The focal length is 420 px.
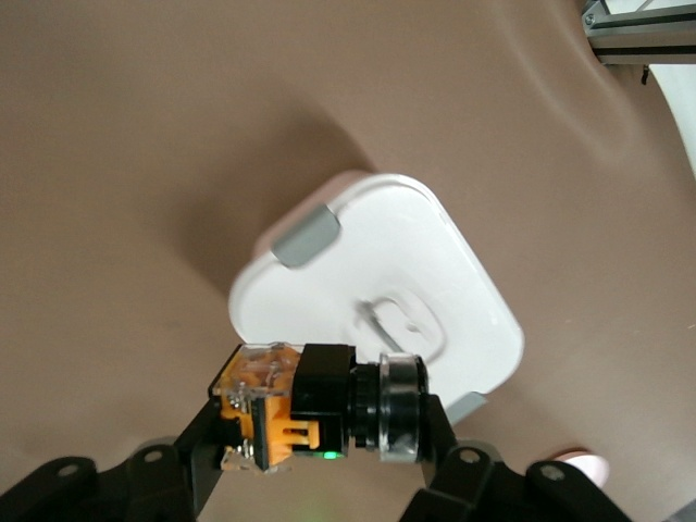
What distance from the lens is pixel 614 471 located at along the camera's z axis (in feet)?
3.174

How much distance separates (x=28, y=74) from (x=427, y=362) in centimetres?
51.1

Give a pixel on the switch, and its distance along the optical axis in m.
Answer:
[322,411], 0.124 m

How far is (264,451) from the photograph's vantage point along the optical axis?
0.413 ft

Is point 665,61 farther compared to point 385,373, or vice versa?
point 665,61

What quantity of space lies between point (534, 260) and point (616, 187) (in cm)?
15.8

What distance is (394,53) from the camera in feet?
1.570

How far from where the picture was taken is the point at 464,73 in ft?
1.659

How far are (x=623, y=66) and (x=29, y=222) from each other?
74.8 cm

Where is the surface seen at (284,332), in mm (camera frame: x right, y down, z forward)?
(-68, 67, 426)

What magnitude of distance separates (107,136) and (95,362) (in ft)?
0.991

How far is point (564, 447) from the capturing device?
88.3 centimetres

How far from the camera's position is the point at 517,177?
0.581 metres

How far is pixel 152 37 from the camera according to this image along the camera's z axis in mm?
422

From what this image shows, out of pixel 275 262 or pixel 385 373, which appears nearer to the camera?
pixel 385 373

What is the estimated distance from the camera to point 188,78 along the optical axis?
445mm

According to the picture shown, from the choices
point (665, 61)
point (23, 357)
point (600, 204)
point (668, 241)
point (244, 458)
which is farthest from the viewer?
point (668, 241)

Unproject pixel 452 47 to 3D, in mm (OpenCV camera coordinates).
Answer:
(119, -255, 490)
